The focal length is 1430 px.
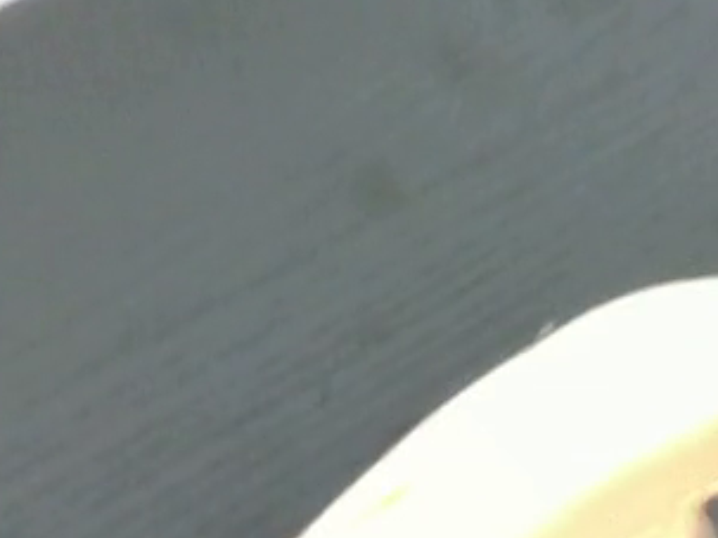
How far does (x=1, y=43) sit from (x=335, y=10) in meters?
0.080

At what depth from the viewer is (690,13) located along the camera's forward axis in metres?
0.349

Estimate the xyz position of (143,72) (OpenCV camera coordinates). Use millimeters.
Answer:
(-51, -46, 336)

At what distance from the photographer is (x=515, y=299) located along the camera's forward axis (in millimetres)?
311

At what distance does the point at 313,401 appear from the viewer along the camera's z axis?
0.297m

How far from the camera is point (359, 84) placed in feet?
1.107

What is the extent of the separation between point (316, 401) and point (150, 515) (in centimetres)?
4.1

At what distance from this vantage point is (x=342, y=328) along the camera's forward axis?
1.004 feet

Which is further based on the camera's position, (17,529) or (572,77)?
(572,77)

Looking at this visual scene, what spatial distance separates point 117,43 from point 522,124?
3.87 inches

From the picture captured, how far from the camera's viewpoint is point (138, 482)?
287 millimetres

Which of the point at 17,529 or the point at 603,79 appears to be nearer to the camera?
the point at 17,529

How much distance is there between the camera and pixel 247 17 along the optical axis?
346 mm

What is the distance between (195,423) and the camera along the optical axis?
29.4 centimetres

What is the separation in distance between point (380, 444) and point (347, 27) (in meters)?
0.108

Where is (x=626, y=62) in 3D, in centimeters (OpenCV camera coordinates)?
(6.4, -5.0, 34.2)

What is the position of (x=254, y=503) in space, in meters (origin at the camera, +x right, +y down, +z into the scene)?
(-0.021, 0.047, 0.286)

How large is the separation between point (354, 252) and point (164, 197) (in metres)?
0.044

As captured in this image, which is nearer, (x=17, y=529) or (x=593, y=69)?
(x=17, y=529)

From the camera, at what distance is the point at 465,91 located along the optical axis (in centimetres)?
33.7
